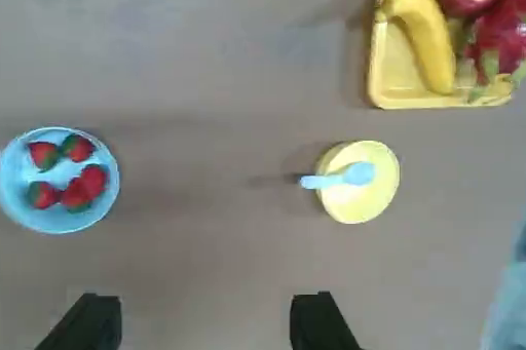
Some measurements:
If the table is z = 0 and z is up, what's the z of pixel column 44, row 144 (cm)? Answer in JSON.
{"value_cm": 3.1}

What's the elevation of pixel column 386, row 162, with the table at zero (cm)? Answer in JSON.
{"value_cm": 3.9}

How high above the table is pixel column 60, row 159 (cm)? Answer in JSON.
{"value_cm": 1.9}

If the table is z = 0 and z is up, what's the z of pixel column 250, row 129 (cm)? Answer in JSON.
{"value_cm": 0.0}

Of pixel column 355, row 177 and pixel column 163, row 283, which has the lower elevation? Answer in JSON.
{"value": "pixel column 163, row 283"}

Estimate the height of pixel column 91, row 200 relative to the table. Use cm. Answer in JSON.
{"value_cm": 2.9}

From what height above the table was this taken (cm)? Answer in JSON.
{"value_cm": 48.7}

